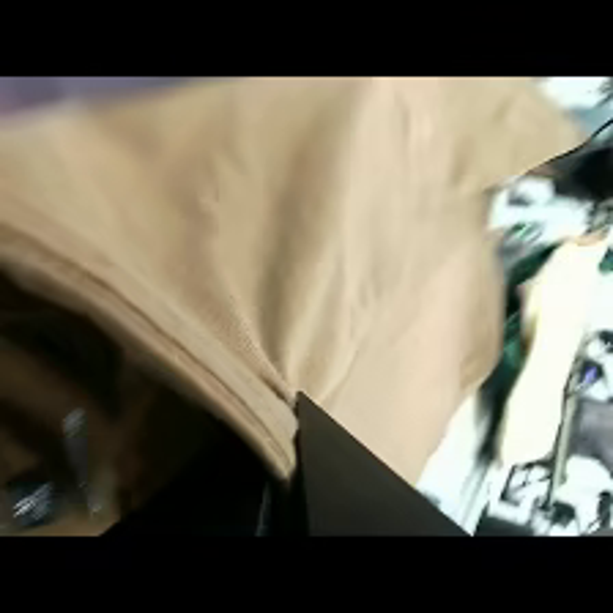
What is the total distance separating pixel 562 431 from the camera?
9.857ft

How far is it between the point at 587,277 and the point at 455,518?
34.9 centimetres

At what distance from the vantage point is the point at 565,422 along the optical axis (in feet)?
9.823

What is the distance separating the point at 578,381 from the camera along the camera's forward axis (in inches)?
118.75

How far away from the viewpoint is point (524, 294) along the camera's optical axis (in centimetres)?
82.4

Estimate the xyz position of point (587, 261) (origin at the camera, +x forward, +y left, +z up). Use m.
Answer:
(0.834, -0.383, 0.071)

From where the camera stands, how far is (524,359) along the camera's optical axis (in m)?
0.864

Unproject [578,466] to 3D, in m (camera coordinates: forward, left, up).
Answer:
(3.166, -1.414, -0.723)

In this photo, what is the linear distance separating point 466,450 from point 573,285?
0.251 m

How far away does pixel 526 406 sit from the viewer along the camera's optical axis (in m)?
0.915

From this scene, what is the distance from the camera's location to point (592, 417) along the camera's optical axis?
3075mm

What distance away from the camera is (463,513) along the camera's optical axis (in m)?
0.831

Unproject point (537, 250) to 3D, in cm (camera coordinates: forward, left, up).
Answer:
(83.6, -32.1, 8.5)

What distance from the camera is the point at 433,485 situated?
2.392 feet

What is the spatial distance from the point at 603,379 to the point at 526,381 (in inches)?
93.36
